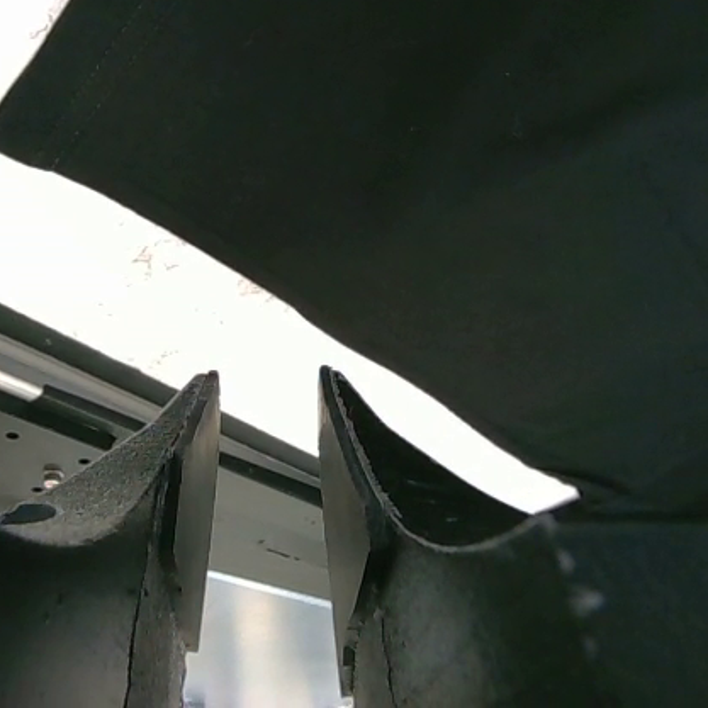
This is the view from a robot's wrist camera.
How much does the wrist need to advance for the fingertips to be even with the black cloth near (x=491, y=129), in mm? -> approx. 95 mm
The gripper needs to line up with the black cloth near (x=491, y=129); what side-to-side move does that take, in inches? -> right: 2.8 in
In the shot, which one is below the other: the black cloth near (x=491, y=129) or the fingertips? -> the fingertips
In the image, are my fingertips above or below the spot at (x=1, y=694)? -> above
